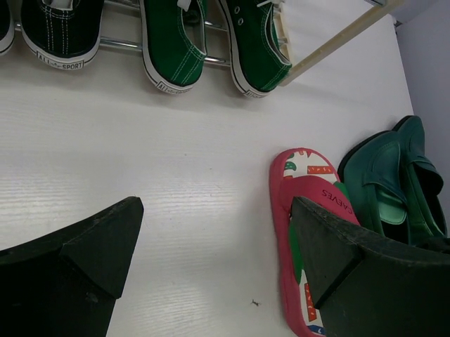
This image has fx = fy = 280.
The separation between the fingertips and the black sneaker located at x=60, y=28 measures 201 mm.
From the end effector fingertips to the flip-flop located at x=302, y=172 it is 277 mm.
